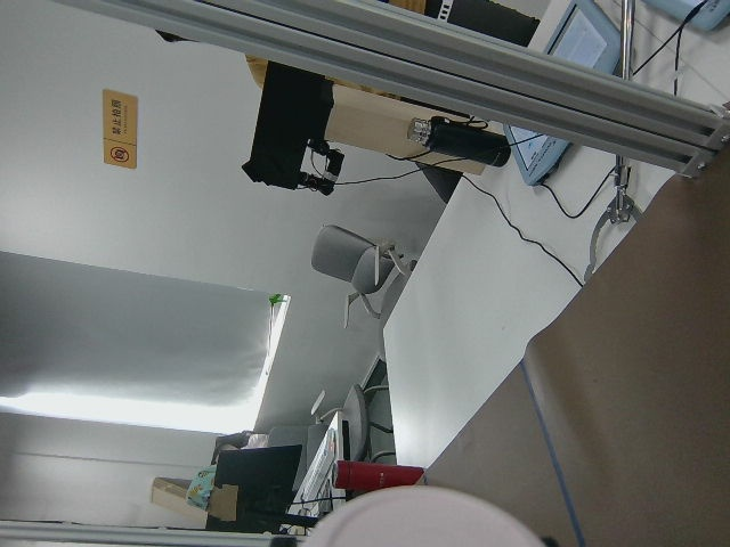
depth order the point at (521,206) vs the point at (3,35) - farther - The point at (3,35).
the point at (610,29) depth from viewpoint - 84.4 cm.
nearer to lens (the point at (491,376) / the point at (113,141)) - The point at (491,376).
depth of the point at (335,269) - 284.0 cm.
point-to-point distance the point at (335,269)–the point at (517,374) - 207.5 cm.
